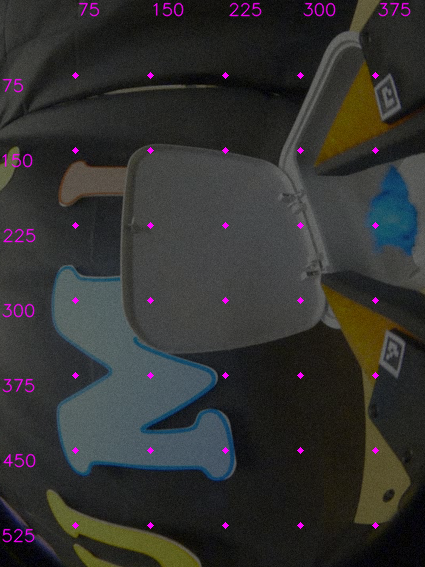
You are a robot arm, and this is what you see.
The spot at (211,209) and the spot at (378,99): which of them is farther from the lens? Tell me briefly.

The spot at (211,209).

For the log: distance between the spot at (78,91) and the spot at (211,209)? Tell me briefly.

They're about 639 mm apart.

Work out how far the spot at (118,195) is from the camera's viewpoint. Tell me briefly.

495 mm, roughly.

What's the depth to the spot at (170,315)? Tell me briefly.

182 mm from the camera.

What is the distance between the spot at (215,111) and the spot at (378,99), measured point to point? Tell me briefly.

~661 mm

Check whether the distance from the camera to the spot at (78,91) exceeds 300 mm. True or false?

True

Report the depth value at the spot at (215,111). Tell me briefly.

Approximately 573 mm.

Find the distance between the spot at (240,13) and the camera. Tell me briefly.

I'd estimate 331 mm.

